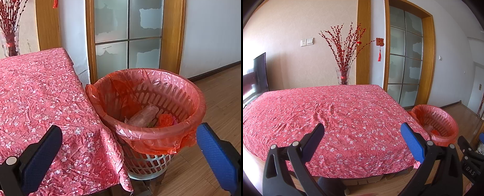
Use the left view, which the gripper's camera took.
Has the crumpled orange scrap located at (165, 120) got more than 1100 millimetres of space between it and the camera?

No.

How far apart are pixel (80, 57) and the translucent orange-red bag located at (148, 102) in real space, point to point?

843 millimetres.

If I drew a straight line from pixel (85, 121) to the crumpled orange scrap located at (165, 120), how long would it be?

302 millimetres.

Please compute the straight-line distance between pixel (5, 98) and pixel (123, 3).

1455 millimetres.

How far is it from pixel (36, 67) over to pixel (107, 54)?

1179 millimetres.

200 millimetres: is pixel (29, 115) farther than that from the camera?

Yes.

